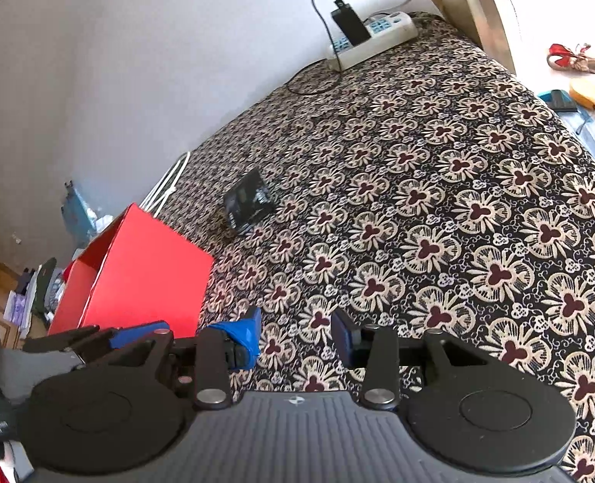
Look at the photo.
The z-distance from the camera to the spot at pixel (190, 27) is 44.7 centimeters.
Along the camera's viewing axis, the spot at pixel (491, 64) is 22.1 centimeters out.
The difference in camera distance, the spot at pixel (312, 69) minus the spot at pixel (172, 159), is -23.2 centimeters.
